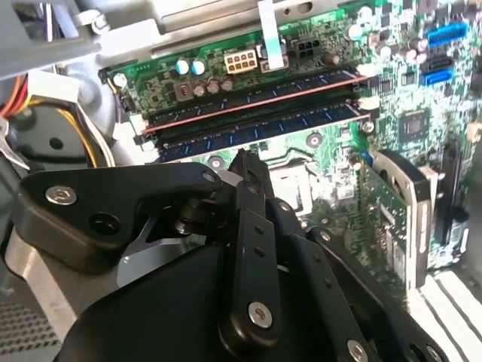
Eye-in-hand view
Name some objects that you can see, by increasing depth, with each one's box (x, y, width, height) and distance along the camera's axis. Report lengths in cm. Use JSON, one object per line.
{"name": "green expansion card", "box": [105, 0, 377, 300], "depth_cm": 17.1}
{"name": "blue RAM stick", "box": [149, 70, 217, 61], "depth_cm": 17.9}
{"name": "blue RAM stick", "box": [427, 23, 41, 25], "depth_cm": 18.2}
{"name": "blue RAM stick", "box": [157, 100, 214, 62], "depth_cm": 18.5}

